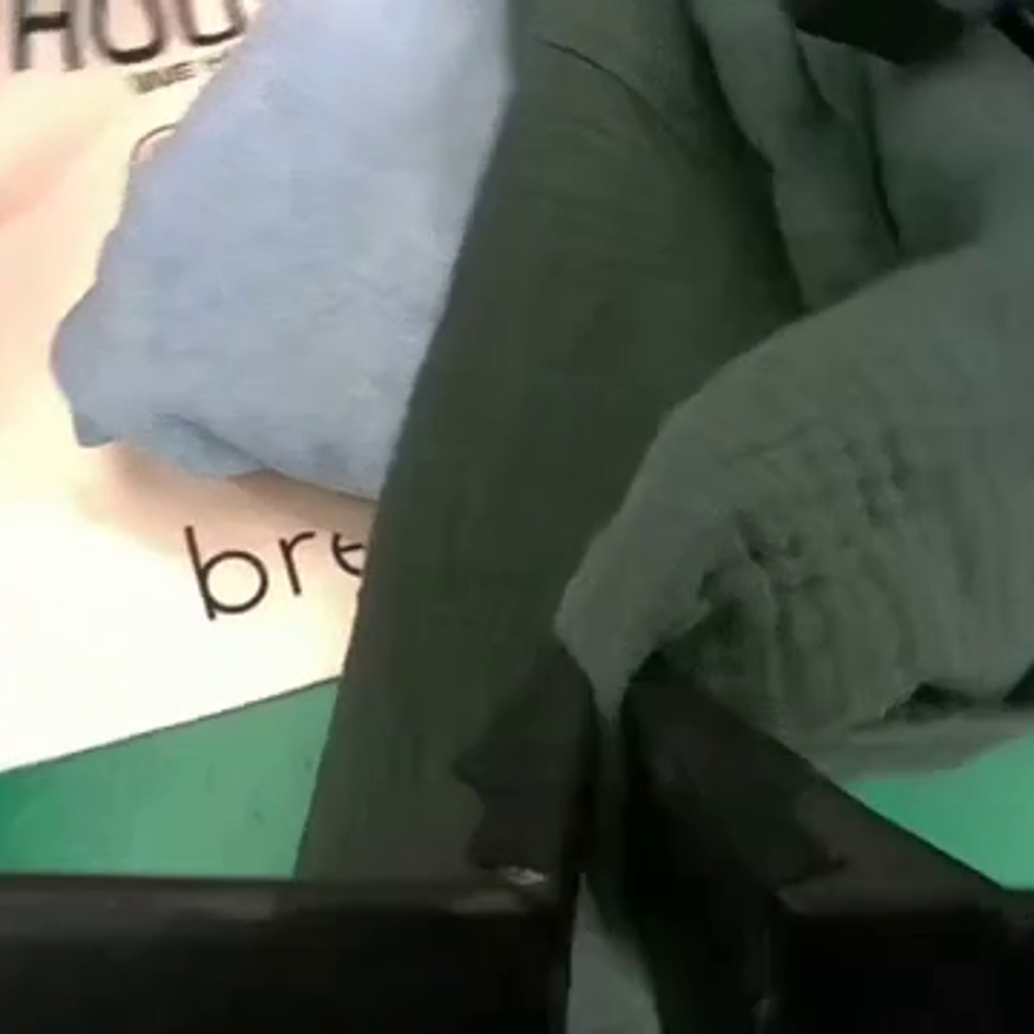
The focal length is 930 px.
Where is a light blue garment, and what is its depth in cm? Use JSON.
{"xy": [239, 346], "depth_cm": 24.7}
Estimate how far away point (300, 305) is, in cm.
25.3
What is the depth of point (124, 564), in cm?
27.9
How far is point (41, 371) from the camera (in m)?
0.296
